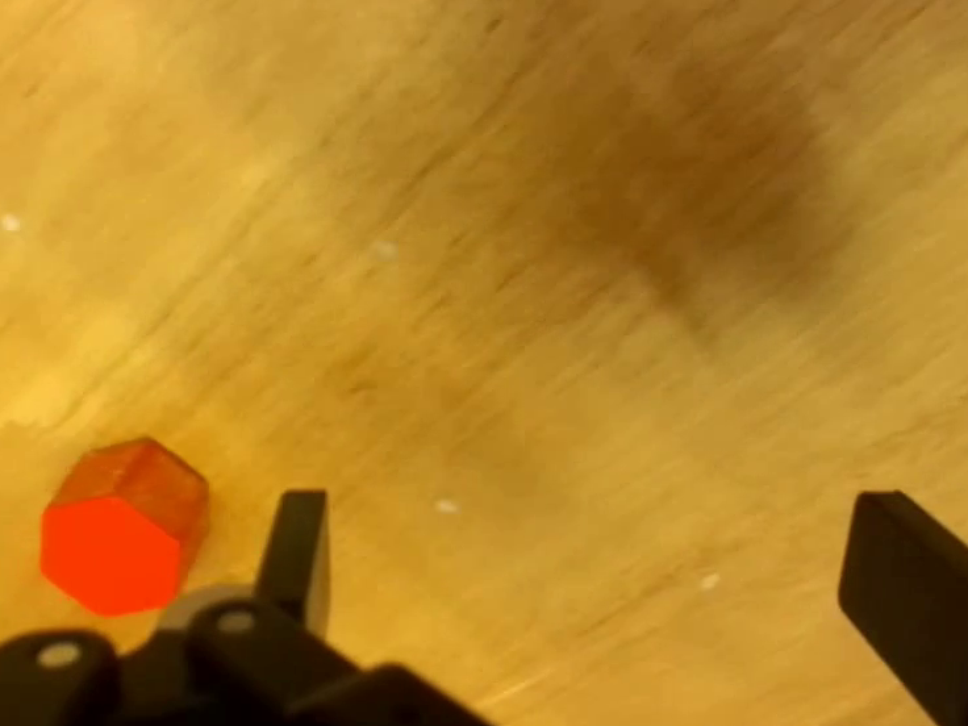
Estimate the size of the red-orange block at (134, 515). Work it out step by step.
Real size ≈ 4.4 cm
Opposite edges: (78, 600), (175, 455)
Apparent size = √((175 − 78)² + (600 − 455)²) = 174 px
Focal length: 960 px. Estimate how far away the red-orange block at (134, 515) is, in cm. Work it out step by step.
Depth = focal length × real size ÷ apparent size = 960 × 4.4 ÷ 174 = 24.3 cm
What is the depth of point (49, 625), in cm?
29.1
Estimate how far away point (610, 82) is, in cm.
20.8
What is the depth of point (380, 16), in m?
0.204
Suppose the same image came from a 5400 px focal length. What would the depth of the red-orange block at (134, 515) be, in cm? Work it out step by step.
Depth = focal length × real size ÷ apparent size = 5400 × 4.4 ÷ 174 = 136.6 cm
